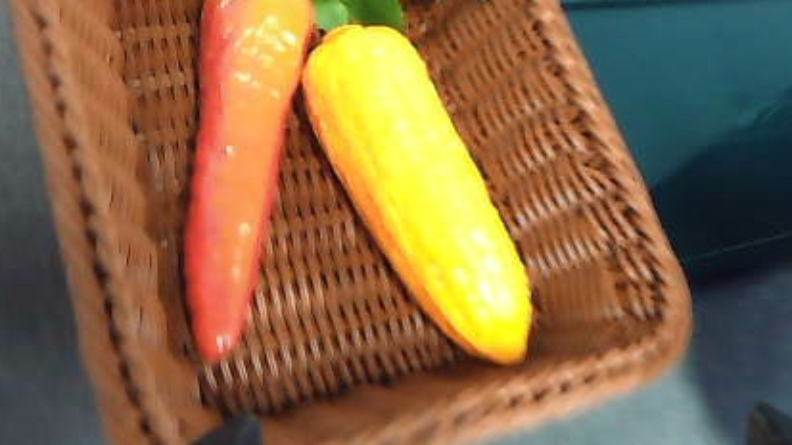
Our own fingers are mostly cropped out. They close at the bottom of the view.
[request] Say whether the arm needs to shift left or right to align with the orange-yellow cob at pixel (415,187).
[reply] left
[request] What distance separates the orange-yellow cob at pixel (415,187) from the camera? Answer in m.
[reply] 0.307 metres
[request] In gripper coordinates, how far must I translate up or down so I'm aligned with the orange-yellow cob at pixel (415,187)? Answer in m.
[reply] down: 0.024 metres
